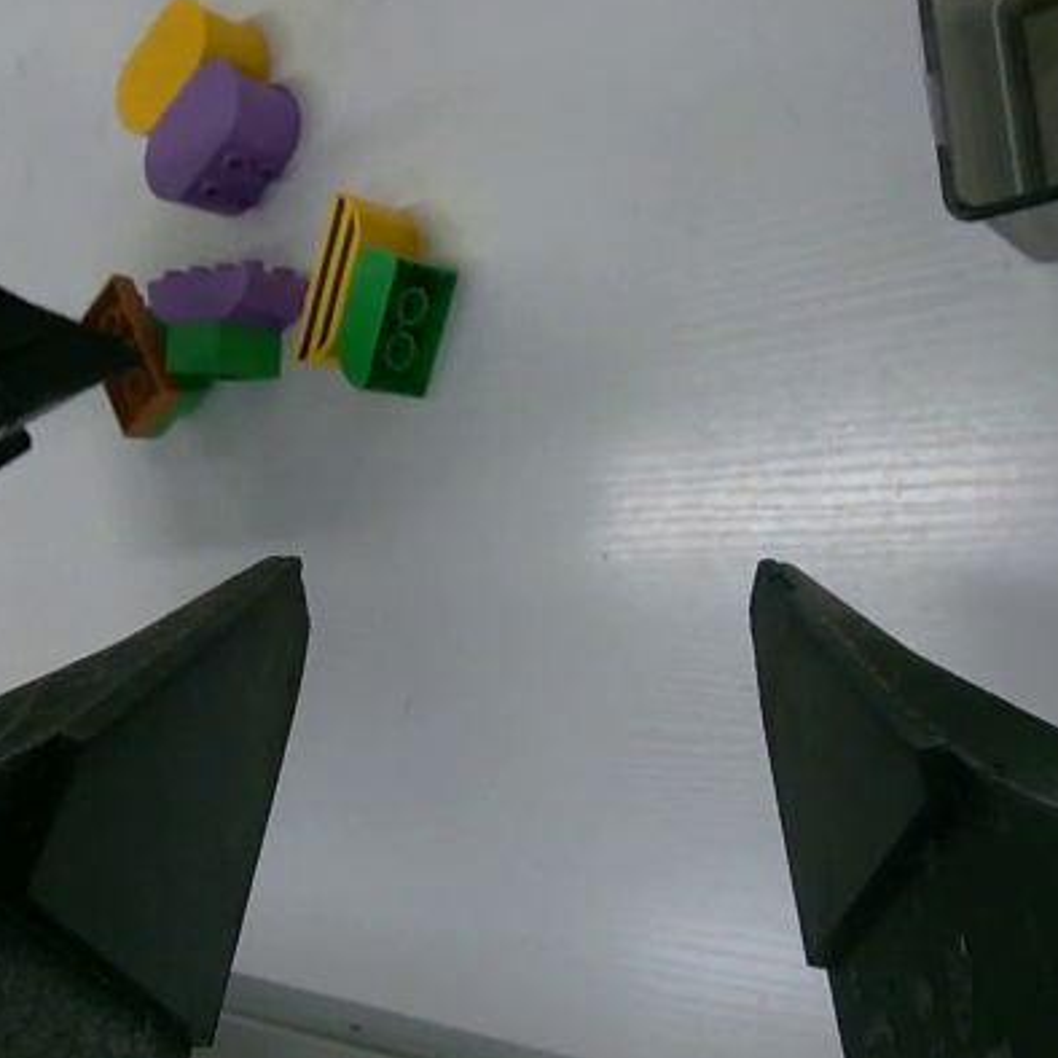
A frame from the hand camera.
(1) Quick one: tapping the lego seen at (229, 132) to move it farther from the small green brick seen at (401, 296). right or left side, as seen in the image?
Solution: right
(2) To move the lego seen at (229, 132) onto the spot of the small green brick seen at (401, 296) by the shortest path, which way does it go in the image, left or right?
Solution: right
